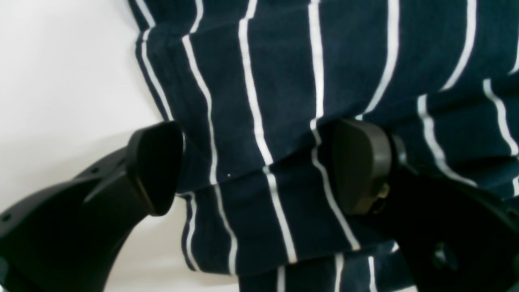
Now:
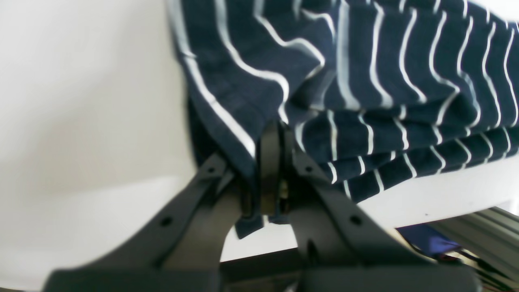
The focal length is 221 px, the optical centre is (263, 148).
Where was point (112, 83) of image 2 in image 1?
[15, 164]
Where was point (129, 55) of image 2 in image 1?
[18, 131]
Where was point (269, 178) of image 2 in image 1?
moved
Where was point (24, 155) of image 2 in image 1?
out of view
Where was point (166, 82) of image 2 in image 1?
[64, 152]
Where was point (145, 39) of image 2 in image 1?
[24, 108]
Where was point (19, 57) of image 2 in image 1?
out of view
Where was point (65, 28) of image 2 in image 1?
out of view
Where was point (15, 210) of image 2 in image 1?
out of view
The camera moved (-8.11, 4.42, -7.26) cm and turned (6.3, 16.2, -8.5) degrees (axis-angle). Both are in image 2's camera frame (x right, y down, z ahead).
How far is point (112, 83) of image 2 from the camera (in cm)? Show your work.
Same point in image 1: (15, 164)
Lens distortion: too large to triangulate
Estimated depth ≈ 16.0 cm
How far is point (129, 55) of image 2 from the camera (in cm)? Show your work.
Same point in image 1: (18, 131)
Lens distortion: too large to triangulate
Estimated depth ≈ 15.9 cm
